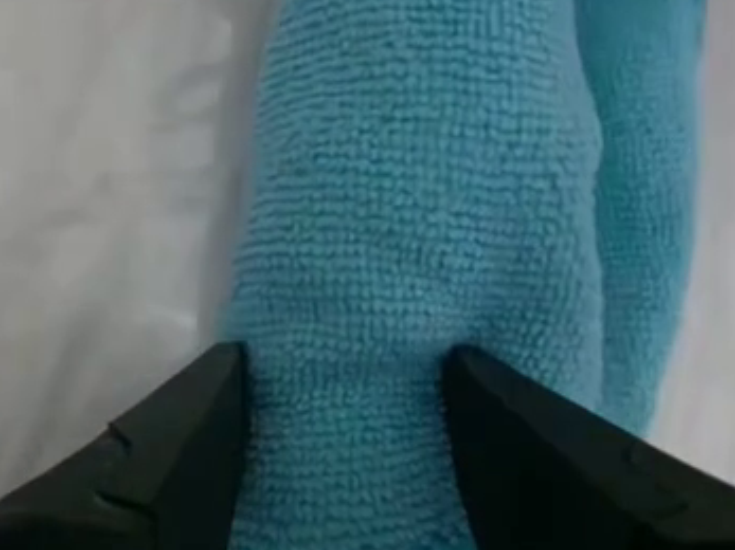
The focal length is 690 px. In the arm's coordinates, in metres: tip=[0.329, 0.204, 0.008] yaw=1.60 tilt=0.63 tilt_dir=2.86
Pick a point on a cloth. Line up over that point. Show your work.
Cloth: at (420, 227)
Where the gripper would land: (347, 367)
Gap right in the image ≈ 0.004 m
Gap up in the image ≈ 0.018 m
Image right, in the arm's axes = (cos(yaw), sin(yaw)) = (cos(1.60), sin(1.60)) = (-0.029, 1.000)
Image up, in the arm's axes = (-sin(yaw), cos(yaw)) = (-1.000, -0.029)
Move = gap right × image right + gap up × image up = 0.004 × (-0.029, 1.000) + 0.018 × (-1.000, -0.029) = (-0.018, 0.003) m
Goal = tip + move = (0.329, 0.204) + (-0.018, 0.003) = (0.311, 0.207) m
Distance to move = √((-0.018)² + 0.003²) = 0.018 m
Lined up to begin with (within 0.02 m)? 0.018 < 0.02, so yes
